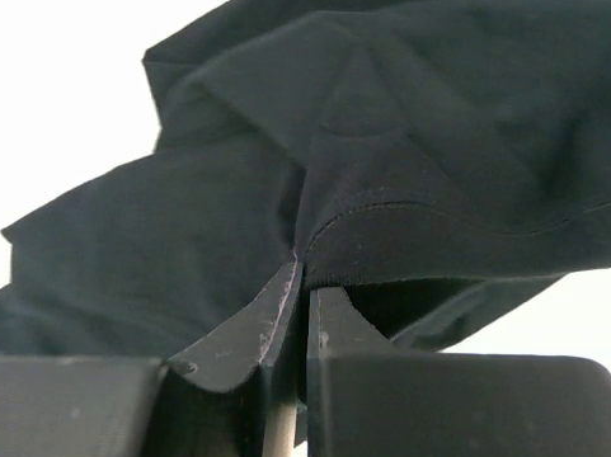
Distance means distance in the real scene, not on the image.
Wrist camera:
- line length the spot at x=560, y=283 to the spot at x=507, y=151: 156 mm
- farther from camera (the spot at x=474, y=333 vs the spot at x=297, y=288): the spot at x=474, y=333
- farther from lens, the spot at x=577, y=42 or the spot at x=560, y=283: the spot at x=560, y=283
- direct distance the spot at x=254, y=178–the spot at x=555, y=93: 148 mm
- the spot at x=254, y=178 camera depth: 258 mm
